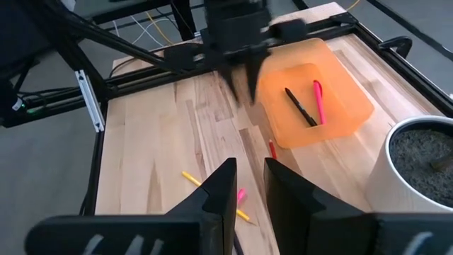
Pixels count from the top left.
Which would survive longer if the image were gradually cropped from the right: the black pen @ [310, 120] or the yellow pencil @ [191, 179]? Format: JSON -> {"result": "the yellow pencil"}
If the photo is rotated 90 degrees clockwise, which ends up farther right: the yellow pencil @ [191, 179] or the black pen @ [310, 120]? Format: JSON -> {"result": "the black pen"}
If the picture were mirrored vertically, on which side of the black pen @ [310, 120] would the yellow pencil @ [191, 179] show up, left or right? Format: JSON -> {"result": "left"}
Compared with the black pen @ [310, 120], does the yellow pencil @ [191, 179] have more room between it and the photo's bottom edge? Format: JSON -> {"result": "no"}
